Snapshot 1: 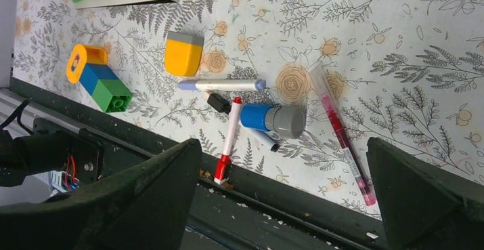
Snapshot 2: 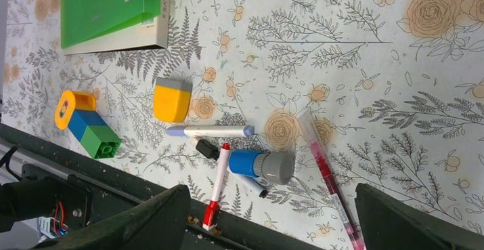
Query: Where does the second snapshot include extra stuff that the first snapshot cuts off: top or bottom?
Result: Top
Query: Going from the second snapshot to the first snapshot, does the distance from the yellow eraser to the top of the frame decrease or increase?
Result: Decrease
